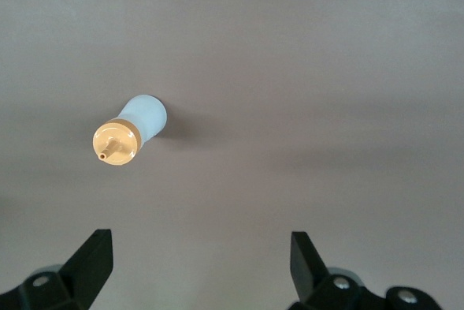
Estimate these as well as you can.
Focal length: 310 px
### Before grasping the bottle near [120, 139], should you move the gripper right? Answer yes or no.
No

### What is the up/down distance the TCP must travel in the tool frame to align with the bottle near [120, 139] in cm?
Up: 2.2 cm

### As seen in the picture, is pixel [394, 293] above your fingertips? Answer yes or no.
No

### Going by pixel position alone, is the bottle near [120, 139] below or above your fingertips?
Above

